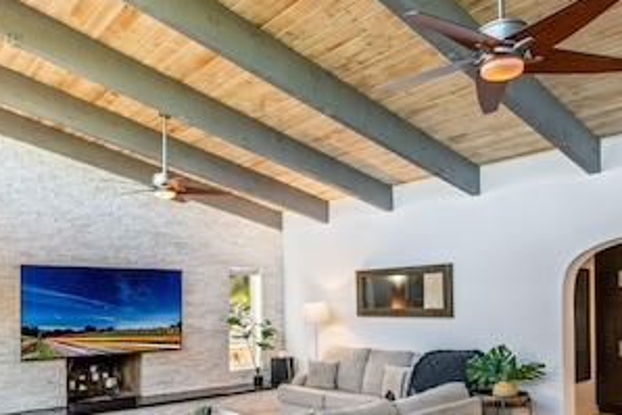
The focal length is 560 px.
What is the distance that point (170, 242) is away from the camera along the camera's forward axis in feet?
24.8

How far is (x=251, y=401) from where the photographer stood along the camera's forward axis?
751 cm

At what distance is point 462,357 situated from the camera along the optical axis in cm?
593

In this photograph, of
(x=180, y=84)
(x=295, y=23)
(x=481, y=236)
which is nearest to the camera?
(x=295, y=23)

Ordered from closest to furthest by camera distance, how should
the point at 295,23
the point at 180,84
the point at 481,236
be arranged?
the point at 295,23 → the point at 180,84 → the point at 481,236

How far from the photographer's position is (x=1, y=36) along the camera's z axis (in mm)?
4188

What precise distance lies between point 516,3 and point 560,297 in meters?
3.08

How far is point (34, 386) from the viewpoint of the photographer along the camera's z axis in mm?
6179

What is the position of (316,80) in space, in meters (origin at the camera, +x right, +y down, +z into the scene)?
(0.04, -0.94, 4.54)

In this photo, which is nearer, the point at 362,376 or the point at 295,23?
the point at 295,23

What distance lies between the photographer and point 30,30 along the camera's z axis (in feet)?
14.2

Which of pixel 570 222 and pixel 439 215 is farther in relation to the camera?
pixel 439 215

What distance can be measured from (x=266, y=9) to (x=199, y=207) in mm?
4337

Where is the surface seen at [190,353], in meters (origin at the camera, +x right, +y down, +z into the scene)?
(-1.64, 2.01, 7.49)

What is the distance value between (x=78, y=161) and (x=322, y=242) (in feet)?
11.1

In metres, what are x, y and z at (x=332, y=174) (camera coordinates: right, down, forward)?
(0.25, -0.34, 6.50)

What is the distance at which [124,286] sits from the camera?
6947 mm

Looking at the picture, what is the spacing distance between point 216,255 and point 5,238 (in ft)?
8.81

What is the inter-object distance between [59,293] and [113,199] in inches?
52.9

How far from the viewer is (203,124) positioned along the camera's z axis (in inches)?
208

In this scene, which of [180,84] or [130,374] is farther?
[130,374]

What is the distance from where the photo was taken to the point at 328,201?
26.6 ft

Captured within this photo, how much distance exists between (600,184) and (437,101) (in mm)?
1774
